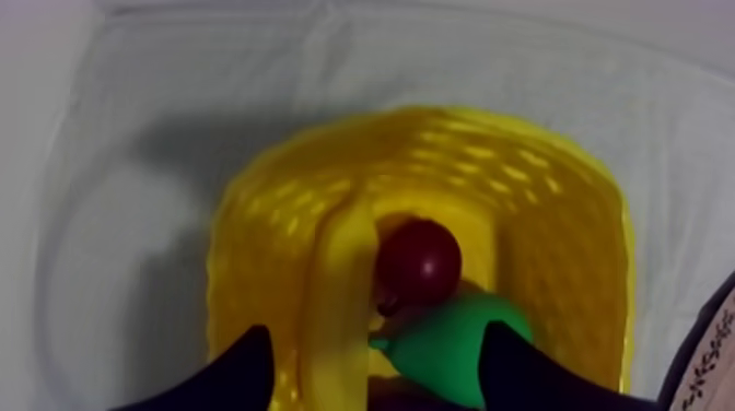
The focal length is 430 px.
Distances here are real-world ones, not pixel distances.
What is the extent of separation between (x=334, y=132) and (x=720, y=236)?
33.8 cm

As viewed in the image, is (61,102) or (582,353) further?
(61,102)

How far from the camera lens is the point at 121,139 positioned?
0.314 metres

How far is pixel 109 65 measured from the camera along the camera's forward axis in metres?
0.325

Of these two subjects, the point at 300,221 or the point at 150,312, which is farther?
the point at 150,312

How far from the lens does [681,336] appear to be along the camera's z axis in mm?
262

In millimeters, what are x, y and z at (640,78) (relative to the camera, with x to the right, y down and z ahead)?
(236, -113, 297)

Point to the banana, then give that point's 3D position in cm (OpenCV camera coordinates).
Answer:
(338, 296), at (-1.5, 4.7, 22.7)

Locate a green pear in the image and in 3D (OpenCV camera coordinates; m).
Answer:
(459, 343), at (0.050, 0.072, 0.216)

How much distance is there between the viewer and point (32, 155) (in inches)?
11.96

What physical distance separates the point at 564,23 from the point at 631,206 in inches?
6.29

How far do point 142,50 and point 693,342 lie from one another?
53.9 cm

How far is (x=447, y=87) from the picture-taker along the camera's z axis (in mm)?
301

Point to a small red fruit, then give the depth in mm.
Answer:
[421, 261], 235 mm

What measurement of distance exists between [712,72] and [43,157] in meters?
0.653

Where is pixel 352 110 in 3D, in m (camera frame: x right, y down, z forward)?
(-0.010, -0.072, 0.304)

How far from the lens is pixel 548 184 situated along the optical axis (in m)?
0.209

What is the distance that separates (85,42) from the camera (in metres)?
0.331

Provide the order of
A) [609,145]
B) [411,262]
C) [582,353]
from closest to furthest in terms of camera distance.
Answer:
[582,353]
[411,262]
[609,145]

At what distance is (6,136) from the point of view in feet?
0.872
